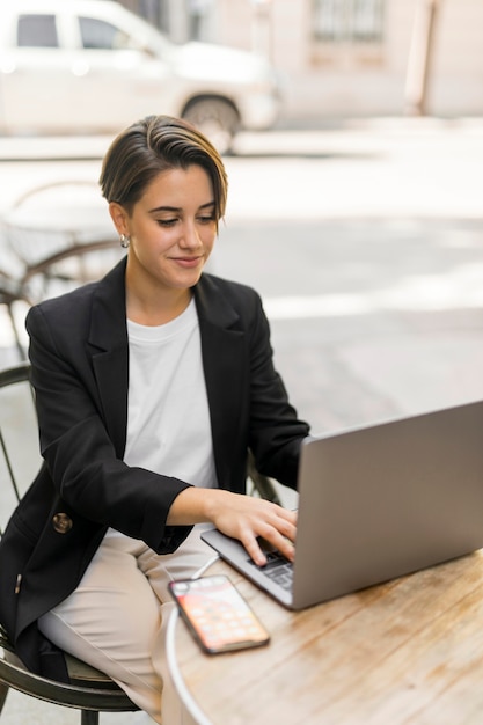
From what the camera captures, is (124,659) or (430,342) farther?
(430,342)

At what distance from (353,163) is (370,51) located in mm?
7090

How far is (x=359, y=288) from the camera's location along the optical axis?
5.43 m

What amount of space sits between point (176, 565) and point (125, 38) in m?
8.88

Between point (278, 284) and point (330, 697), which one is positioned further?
point (278, 284)

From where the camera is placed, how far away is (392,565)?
3.88ft

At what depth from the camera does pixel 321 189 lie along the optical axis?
8594 mm

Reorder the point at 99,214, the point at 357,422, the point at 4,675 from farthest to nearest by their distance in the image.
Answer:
the point at 99,214, the point at 357,422, the point at 4,675

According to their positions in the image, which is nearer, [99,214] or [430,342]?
[430,342]

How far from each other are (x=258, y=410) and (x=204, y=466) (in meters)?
0.16

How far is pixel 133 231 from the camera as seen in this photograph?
1545mm

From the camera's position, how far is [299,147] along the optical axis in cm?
1170

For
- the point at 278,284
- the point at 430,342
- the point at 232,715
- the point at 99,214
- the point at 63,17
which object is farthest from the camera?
the point at 63,17

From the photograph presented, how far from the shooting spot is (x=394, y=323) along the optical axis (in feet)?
15.8

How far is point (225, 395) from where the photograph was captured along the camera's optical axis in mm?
1632

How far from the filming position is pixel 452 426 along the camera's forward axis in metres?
1.07

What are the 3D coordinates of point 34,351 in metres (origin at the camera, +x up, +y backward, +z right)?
(0.02, -1.54, -0.37)

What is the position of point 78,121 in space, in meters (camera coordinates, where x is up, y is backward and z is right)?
(2.74, -9.74, -1.86)

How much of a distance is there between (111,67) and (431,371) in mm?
6622

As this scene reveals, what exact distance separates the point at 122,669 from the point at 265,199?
6.88 m

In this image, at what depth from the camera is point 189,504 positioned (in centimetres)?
135

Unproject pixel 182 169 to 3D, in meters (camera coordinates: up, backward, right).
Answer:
(0.33, -1.49, -0.10)

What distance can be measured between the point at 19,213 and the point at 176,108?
245 inches
